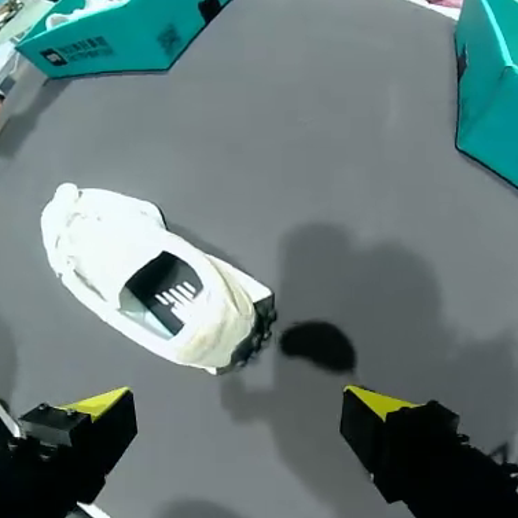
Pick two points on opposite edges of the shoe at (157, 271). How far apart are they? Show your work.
Physical span ~ 8.0 cm
Opposite edges: (116, 328), (181, 239)
Span in pixels = sqrt((181 - 116)**2 + (328 - 239)**2) = 110 px
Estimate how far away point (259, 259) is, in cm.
27.3
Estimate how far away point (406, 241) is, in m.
0.239
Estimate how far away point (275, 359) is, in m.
0.260
